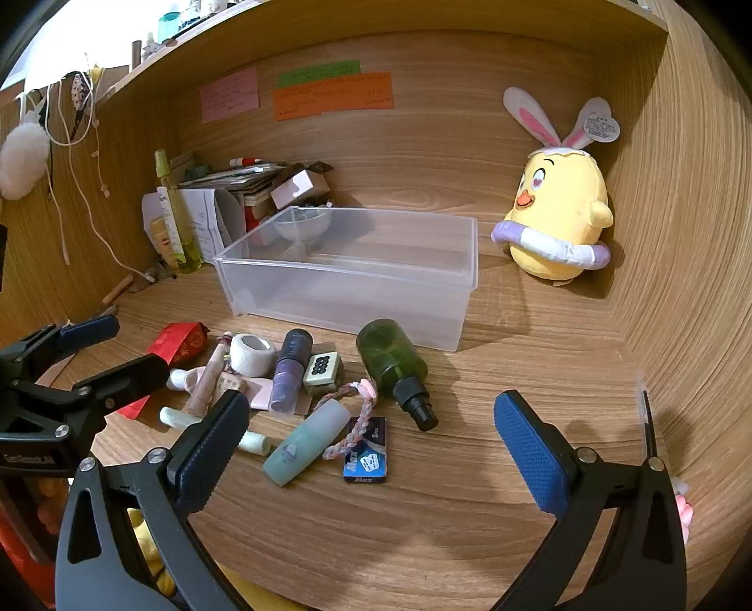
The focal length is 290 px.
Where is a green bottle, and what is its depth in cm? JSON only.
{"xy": [393, 361], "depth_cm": 20.3}
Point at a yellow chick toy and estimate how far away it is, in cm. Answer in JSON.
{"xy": [552, 228], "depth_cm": 26.8}
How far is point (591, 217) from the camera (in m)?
0.22
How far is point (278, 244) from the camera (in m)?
0.37
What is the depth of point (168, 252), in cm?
41.9
